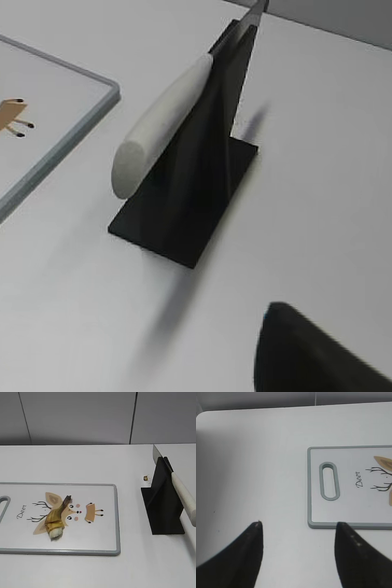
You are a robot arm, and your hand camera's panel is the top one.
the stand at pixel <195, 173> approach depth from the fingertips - 298mm
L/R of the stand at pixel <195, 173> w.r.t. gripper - right
